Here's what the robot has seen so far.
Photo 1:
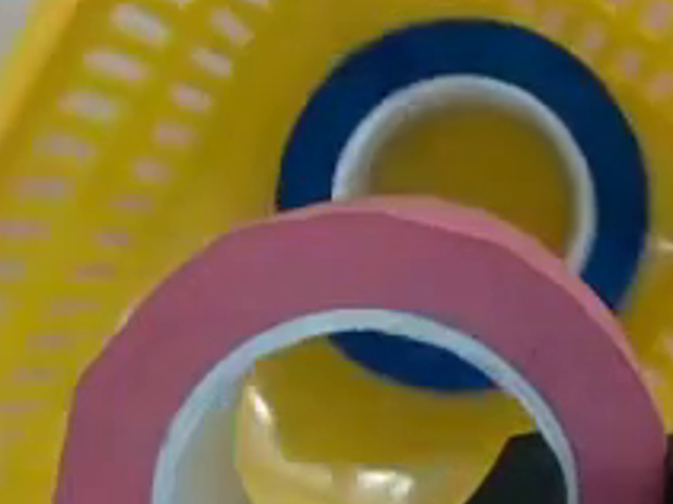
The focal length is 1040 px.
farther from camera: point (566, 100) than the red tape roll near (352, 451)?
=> nope
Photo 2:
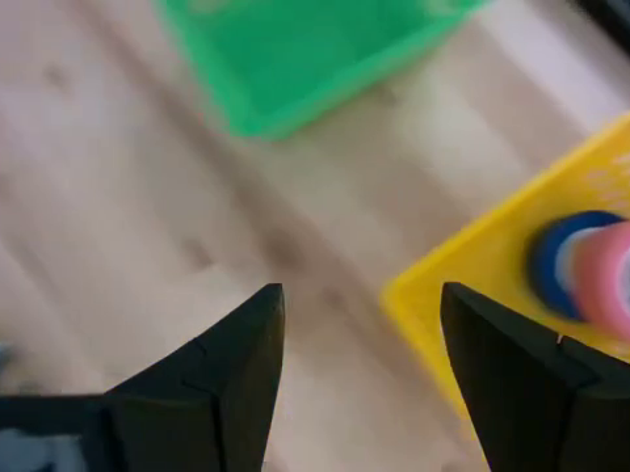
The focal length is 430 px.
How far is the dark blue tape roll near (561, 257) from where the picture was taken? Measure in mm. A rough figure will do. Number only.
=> 222
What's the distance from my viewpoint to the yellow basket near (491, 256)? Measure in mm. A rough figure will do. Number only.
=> 243
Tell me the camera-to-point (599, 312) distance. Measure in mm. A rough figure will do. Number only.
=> 197
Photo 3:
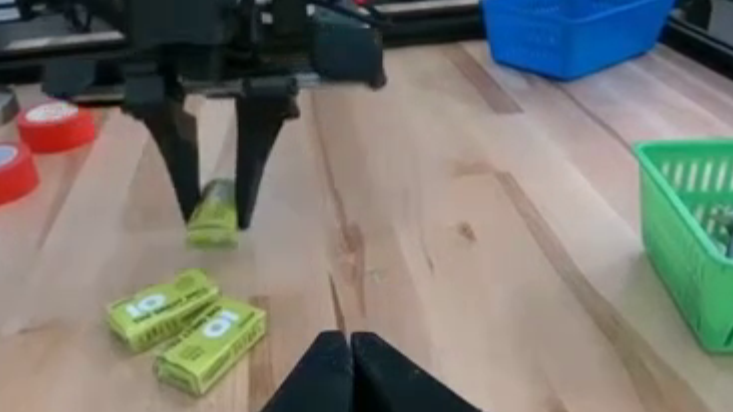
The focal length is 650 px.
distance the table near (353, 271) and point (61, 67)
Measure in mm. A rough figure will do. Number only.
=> 195
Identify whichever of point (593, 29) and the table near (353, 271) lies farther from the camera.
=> point (593, 29)
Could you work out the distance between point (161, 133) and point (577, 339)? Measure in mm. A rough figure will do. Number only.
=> 232
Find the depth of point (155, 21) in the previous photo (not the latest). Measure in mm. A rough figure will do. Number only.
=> 266
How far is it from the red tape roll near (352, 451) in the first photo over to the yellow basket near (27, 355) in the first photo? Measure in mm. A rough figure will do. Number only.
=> 59
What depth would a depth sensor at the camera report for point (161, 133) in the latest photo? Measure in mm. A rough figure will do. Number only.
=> 343
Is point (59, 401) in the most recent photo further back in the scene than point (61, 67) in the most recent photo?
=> nope
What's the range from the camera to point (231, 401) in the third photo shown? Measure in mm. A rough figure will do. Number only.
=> 273
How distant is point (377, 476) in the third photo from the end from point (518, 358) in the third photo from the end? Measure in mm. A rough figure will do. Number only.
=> 100
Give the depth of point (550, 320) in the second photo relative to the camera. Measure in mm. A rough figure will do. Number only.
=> 241
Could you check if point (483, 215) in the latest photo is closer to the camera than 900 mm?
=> yep
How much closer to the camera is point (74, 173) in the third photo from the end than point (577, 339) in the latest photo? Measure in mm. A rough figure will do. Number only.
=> 132
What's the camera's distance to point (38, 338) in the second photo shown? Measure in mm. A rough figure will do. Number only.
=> 250
